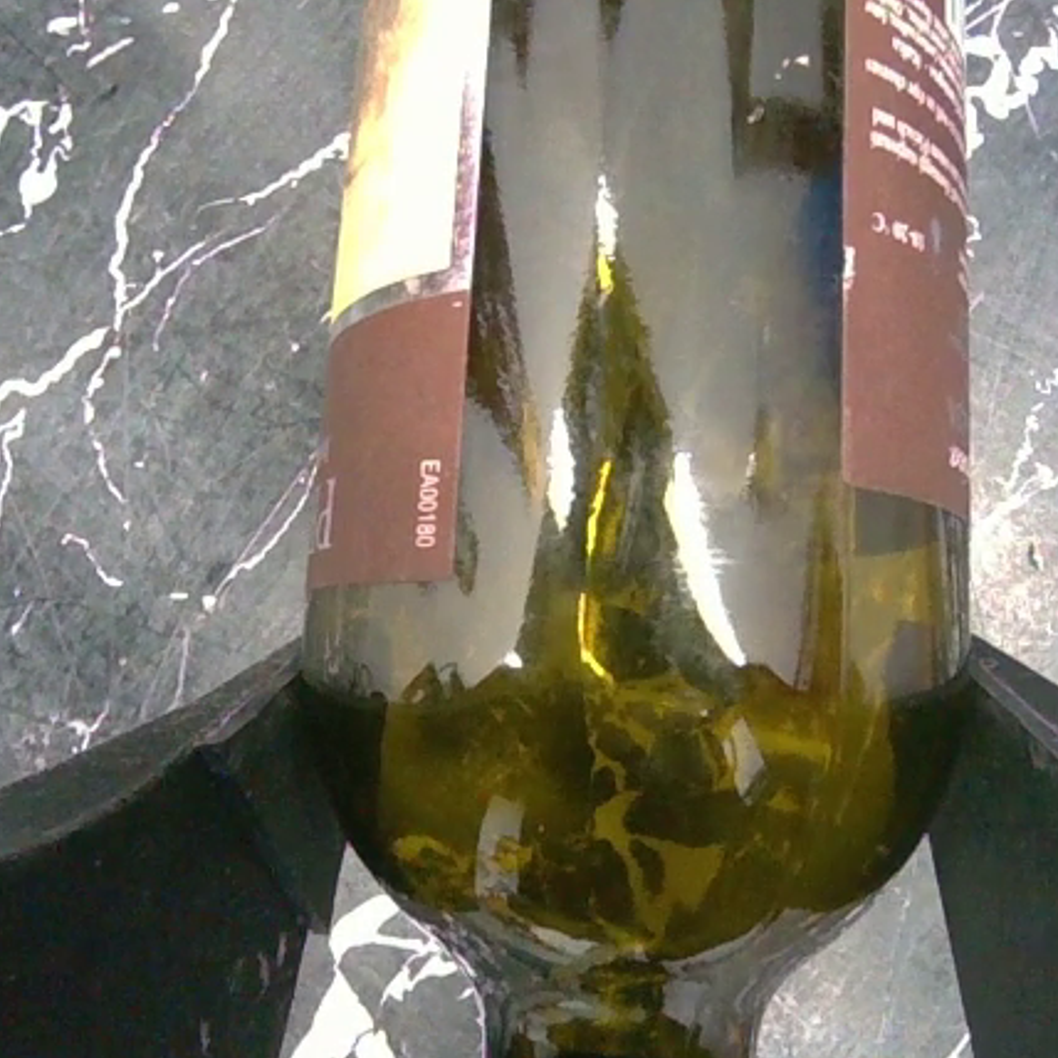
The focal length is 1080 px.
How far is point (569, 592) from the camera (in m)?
0.092
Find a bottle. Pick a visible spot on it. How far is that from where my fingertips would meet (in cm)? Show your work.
Where the fingertips would meet: at (643, 640), depth: about 14.9 cm
Bottle: at (636, 577), depth: about 9.2 cm
Forward = object depth - fingertip depth = 9.2 - 14.9 = -5.7 cm
Right of the fingertips: about 0.0 cm
Down from the fingertips: about -1.3 cm
Total distance = sqrt(forward^2 + right^2 + down^2) = sqrt((-5.7)^2 + 0.0^2 + (-1.3)^2) = 5.8 cm
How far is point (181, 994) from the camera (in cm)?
8.6
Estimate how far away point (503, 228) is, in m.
0.098
